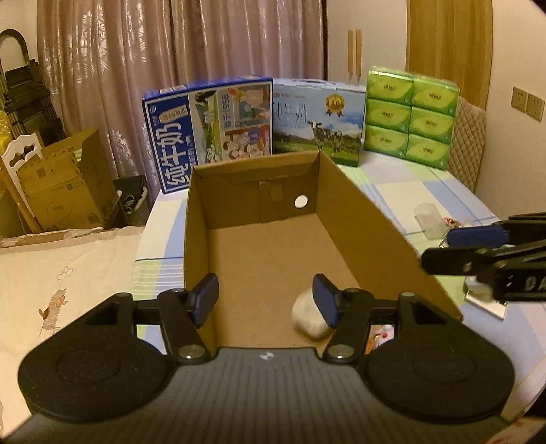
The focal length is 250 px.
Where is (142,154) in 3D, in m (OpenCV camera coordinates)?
(-0.835, -0.410, 1.529)

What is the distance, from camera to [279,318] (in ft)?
1.011

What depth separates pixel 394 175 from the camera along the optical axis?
0.596 m

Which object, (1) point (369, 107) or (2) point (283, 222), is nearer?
(2) point (283, 222)

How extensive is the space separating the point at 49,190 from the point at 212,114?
35.61 inches

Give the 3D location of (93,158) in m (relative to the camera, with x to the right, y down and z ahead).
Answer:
(-0.768, -0.257, 0.921)

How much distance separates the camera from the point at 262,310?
1.049 ft

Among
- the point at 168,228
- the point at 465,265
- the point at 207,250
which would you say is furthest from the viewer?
the point at 168,228

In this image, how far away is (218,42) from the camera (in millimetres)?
1210

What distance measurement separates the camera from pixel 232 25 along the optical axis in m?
1.157

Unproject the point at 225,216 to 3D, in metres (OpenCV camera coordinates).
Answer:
(-0.073, 0.000, 0.440)

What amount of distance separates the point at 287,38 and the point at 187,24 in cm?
57.9

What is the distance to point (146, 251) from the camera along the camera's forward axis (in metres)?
0.415

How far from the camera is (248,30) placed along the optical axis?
45.81 inches

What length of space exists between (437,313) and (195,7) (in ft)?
5.247

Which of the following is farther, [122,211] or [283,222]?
[122,211]

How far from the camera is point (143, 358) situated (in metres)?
0.053

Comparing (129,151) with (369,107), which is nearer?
(369,107)

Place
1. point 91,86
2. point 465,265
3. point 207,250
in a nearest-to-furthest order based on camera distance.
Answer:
point 465,265 → point 207,250 → point 91,86

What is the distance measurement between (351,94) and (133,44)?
1.356 metres

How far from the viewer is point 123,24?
1.000 meters

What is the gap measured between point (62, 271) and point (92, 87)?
46.64 inches

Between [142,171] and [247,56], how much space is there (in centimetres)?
102.5
